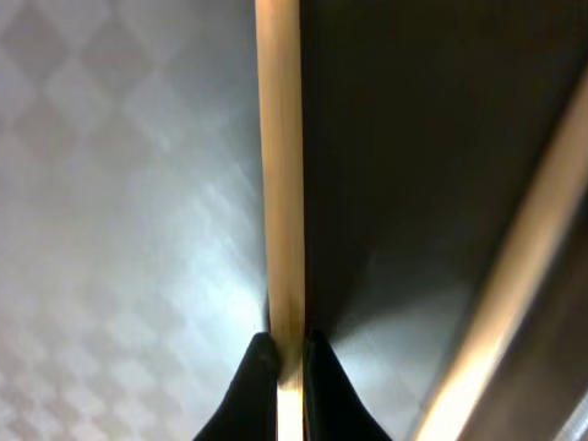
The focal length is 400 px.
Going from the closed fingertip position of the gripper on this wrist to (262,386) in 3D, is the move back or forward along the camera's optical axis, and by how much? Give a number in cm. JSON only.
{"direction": "back", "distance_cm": 2.5}

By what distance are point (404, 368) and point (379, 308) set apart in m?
0.019

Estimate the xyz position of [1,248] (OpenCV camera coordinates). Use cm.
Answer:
(-7.9, 0.7, 10.6)

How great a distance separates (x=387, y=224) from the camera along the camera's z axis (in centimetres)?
8.2

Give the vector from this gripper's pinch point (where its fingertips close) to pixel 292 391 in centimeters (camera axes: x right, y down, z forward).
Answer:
(0.0, 0.7, 0.1)

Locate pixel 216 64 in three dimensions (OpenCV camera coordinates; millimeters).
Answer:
(-15, -30, 75)

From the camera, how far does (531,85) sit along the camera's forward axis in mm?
66

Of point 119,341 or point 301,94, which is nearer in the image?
point 301,94

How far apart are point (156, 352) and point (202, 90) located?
2.96 inches

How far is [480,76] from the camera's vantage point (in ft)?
0.220

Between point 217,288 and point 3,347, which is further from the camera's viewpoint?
point 3,347

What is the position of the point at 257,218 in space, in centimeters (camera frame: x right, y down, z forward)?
(-0.8, 0.0, 8.8)

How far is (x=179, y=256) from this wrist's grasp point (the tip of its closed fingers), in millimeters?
38

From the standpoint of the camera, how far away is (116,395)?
0.125 meters

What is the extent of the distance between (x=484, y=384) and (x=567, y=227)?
1.66 inches

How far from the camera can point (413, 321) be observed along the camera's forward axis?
0.295 feet

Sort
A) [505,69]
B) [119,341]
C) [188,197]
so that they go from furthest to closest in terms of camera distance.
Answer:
[119,341] → [188,197] → [505,69]

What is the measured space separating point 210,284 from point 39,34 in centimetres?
6.4

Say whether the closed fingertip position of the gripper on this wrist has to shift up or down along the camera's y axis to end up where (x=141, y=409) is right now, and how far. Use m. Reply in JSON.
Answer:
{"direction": "down", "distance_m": 0.026}

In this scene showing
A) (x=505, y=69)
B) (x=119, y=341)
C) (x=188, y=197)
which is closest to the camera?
(x=505, y=69)

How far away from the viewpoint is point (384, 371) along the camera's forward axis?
0.098 m

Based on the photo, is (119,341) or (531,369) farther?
(119,341)

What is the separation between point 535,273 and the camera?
0.081 meters

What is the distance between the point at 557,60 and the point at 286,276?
6.4 cm

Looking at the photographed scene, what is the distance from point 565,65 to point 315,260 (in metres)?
0.057

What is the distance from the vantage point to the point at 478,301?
8.5 centimetres

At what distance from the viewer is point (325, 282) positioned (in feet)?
0.295
